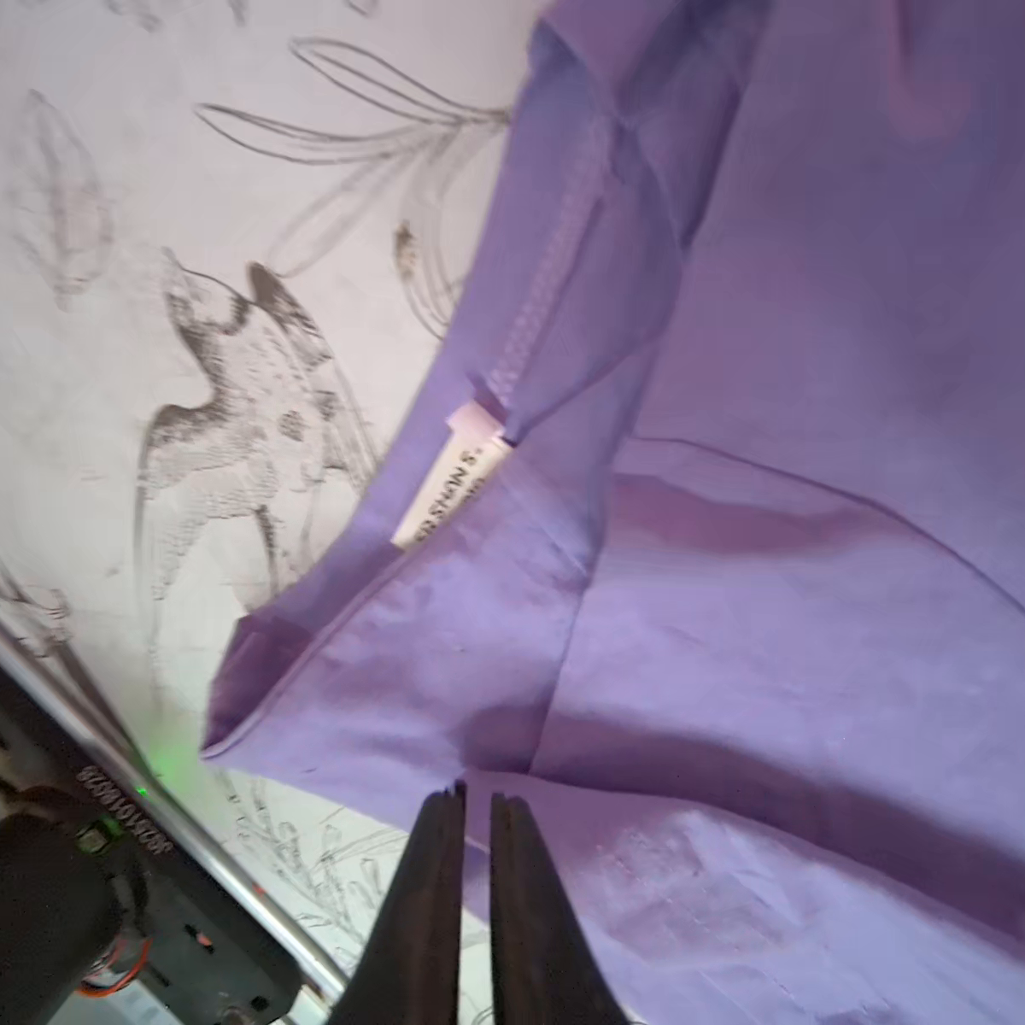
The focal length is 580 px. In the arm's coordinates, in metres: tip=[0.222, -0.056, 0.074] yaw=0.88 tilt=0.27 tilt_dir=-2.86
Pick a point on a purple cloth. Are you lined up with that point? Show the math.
Purple cloth: at (860, 617)
Spot straight below the gripper: (529, 635)
Offset right in the picture: about 0.074 m
Offset up in the picture: about 0.016 m
Picture right, in the arm's axes = (cos(yaw), sin(yaw)) = (cos(0.88), sin(0.88)) = (0.637, 0.771)
Picture up, in the arm's axes = (-sin(yaw), cos(yaw)) = (-0.771, 0.637)
Move = offset right * picture right + offset up * picture up = 0.074 * (0.637, 0.771) + 0.016 * (-0.771, 0.637) = (0.035, 0.067) m
Goal = tip + move = (0.222, -0.056) + (0.035, 0.067) = (0.257, 0.011) m
Distance to move = sqrt(0.035^2 + 0.067^2) = 0.076 m
Lined up (within 0.02 m)? 0.076 >= 0.02, so no
